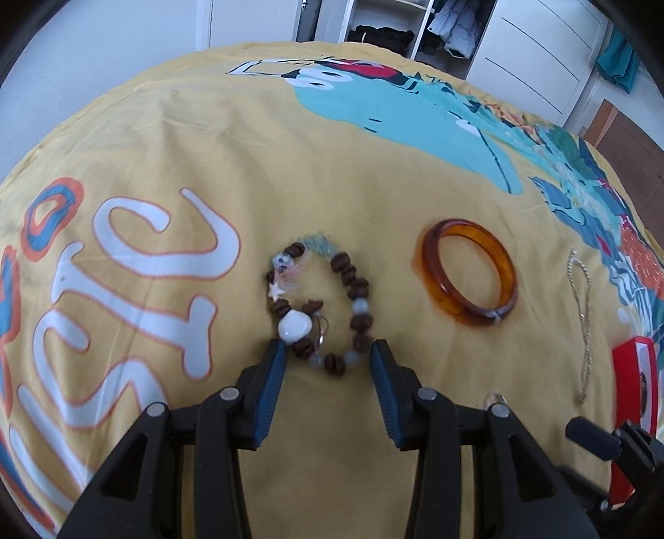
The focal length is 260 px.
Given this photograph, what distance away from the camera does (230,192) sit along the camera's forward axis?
0.141 m

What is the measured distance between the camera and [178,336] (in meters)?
0.093

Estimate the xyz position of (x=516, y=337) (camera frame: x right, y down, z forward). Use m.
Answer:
(0.120, 0.037, 0.128)

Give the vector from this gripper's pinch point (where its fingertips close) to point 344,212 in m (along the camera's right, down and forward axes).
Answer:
(0.010, -0.076, 0.022)

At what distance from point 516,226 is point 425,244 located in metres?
0.122

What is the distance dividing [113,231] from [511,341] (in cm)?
25.0

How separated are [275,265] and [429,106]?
15.07 inches

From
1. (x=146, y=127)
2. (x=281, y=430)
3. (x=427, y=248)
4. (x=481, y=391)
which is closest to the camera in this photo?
(x=281, y=430)

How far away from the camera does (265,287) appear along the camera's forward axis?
120 millimetres

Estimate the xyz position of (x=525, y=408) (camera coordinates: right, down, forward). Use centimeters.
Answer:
(11.8, 7.8, 10.4)

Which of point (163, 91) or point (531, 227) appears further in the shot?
point (163, 91)

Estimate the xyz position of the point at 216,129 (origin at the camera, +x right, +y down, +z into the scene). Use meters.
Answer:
(-0.095, -0.128, 0.173)

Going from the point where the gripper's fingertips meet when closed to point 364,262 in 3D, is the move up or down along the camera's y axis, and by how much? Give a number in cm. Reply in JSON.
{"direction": "up", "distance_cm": 4.4}

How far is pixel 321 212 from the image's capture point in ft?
0.492

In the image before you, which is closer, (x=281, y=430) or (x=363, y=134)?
(x=281, y=430)

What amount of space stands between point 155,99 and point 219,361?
0.334 meters

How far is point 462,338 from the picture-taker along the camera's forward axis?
0.123m

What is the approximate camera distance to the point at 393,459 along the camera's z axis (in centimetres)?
8.7

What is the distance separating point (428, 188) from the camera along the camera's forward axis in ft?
0.582

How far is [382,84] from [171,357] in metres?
0.471

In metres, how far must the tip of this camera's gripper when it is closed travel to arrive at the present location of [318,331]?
0.020

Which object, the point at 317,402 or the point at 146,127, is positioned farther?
the point at 146,127

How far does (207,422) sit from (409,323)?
0.101 metres

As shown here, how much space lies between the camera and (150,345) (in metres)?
0.086

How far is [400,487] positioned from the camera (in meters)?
0.080

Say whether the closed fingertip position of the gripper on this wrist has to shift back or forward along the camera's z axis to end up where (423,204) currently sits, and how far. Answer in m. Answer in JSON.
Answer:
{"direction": "forward", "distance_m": 0.036}

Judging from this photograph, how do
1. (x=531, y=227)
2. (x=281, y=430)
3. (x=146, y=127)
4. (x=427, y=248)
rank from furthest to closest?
(x=531, y=227) → (x=146, y=127) → (x=427, y=248) → (x=281, y=430)
